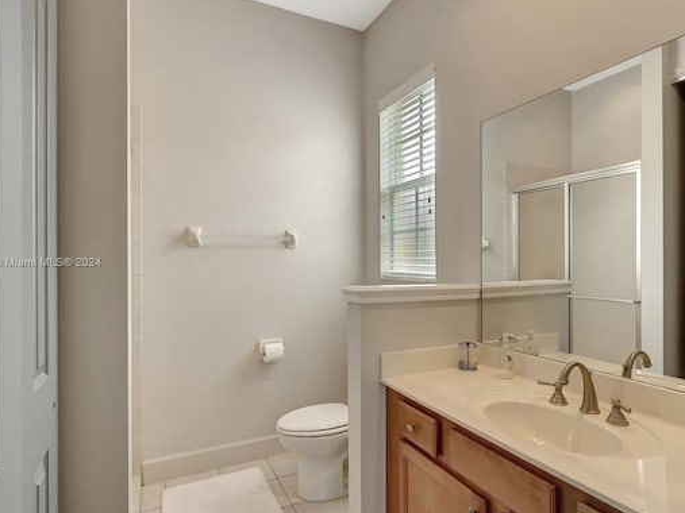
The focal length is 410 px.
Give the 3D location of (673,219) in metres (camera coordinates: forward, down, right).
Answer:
(1.15, -0.11, 0.96)

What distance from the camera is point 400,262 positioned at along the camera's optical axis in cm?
264

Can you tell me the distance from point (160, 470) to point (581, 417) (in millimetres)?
2277

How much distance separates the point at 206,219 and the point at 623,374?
2.23m

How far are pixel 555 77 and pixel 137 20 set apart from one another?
2275 mm

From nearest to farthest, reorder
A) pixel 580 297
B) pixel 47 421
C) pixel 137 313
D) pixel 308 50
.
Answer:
pixel 47 421 < pixel 580 297 < pixel 137 313 < pixel 308 50

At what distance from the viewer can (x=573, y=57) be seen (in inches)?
58.2

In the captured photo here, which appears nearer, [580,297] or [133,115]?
[580,297]

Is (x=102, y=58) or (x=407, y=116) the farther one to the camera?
(x=407, y=116)

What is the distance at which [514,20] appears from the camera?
67.7 inches

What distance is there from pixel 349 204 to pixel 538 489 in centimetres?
225

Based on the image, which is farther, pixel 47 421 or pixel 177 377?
pixel 177 377

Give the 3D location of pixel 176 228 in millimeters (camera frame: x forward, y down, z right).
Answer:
(2463, -163, -977)

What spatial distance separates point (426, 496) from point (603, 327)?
841 mm

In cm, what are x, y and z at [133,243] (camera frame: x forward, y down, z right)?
(230, -7, -114)

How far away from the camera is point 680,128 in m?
1.14

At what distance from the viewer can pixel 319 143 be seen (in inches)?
113

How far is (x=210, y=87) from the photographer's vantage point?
8.44ft

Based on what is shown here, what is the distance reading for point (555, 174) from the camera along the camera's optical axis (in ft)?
5.05

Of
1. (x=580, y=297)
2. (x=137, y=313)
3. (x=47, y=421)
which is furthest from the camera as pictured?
(x=137, y=313)

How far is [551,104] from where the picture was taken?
5.05 feet

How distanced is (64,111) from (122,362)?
73cm

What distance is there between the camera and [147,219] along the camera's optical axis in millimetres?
2396
